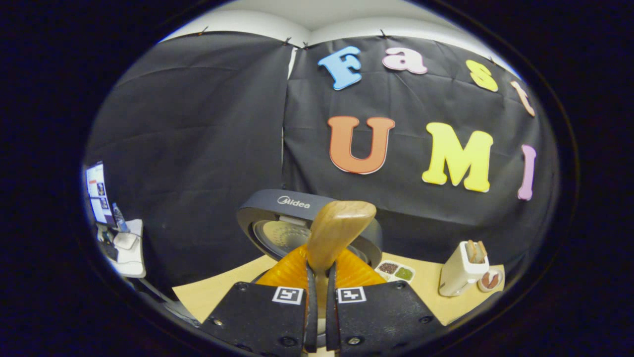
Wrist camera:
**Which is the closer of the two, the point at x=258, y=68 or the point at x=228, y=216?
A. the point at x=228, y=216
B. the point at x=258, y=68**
B

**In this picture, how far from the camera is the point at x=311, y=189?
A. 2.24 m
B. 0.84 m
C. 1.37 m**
B

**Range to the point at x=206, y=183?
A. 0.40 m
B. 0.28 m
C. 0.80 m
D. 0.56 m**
C

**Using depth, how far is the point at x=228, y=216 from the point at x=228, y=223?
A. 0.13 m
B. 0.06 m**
B

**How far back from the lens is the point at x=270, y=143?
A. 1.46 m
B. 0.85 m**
B

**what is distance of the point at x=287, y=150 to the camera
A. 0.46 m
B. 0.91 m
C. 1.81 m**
B

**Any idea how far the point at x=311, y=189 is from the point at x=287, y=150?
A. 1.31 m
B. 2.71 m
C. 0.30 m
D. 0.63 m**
C

